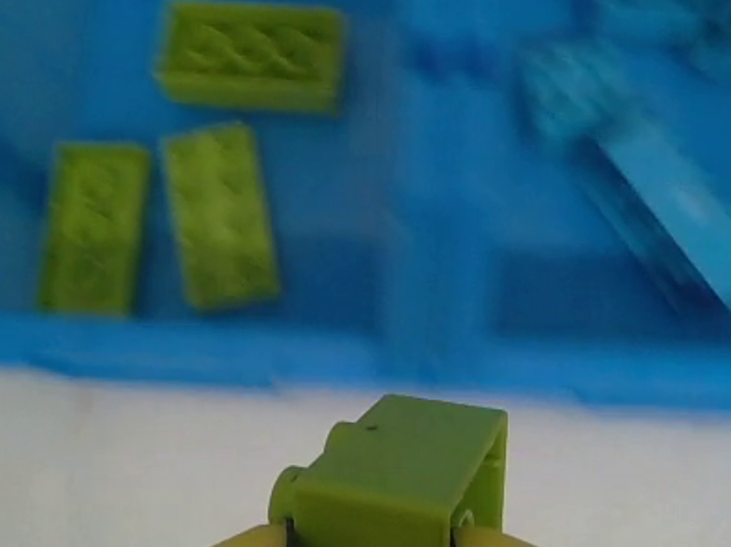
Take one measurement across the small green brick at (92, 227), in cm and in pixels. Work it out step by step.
Actual size ~ 3.3 cm
Edge pixels: (49, 222), (141, 234)
Size in pixels = sqrt((141 - 49)**2 + (234 - 222)**2) = 93 px
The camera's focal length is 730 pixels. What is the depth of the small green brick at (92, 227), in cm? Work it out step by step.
Distance = focal length * actual size / size in pixels = 730 * 3.3 / 93 = 25.9 cm
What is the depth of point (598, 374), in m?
0.19
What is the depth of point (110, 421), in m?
0.25
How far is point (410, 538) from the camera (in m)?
0.08
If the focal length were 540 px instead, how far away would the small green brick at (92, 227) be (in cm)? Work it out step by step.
Distance = focal length * actual size / size in pixels = 540 * 3.3 / 93 = 19.2 cm
